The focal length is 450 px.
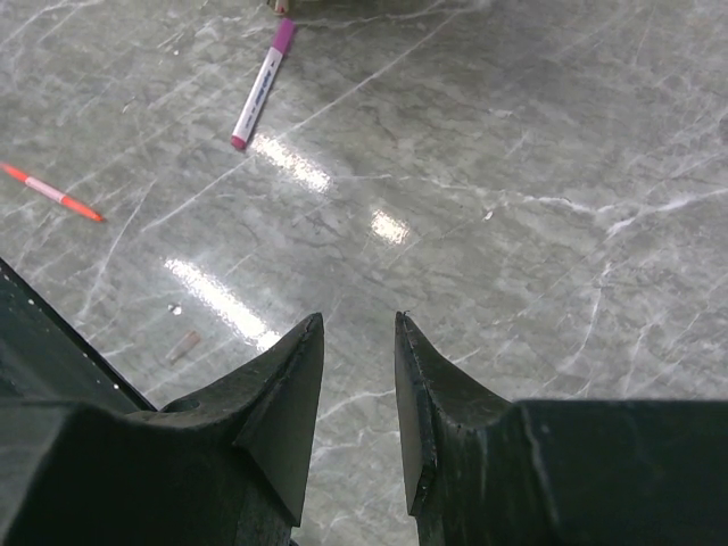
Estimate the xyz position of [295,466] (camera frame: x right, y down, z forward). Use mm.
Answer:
(-19, 47, 107)

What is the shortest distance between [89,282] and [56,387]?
0.304 ft

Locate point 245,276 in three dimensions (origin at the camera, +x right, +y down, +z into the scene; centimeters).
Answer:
(-10.4, 0.5, 36.6)

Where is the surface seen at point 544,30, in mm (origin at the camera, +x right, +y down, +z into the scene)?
(138, -193, 354)

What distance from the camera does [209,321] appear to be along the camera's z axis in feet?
1.200

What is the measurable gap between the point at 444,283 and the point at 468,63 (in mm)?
182

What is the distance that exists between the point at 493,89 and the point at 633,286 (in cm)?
18.3

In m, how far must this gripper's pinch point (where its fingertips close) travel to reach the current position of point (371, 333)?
0.192

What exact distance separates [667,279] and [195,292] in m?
0.359

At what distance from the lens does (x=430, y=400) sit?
80 mm

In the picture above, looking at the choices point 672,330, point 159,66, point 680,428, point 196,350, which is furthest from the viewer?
point 159,66

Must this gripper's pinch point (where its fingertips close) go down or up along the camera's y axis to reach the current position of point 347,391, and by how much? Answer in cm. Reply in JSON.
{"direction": "down", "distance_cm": 7.2}

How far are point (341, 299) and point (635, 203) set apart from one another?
22.6 centimetres

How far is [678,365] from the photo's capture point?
296 mm

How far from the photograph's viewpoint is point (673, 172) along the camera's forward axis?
31.8 centimetres

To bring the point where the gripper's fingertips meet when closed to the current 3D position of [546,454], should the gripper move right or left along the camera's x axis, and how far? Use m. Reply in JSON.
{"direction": "right", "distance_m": 0.018}

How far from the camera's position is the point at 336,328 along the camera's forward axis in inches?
13.57

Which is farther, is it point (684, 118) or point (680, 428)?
point (684, 118)

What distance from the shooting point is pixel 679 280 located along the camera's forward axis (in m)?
0.305

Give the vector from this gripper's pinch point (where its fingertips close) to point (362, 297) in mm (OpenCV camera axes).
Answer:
(-2, 2, 196)

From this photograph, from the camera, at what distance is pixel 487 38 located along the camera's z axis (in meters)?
0.362

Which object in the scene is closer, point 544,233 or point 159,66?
point 544,233

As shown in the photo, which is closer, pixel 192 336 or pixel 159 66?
pixel 192 336

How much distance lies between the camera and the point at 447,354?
1.069 feet

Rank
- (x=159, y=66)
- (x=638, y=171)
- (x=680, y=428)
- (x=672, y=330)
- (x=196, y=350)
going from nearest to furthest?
1. (x=680, y=428)
2. (x=672, y=330)
3. (x=638, y=171)
4. (x=196, y=350)
5. (x=159, y=66)

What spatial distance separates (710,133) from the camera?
31.7 cm

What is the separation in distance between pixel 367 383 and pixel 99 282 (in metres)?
0.256
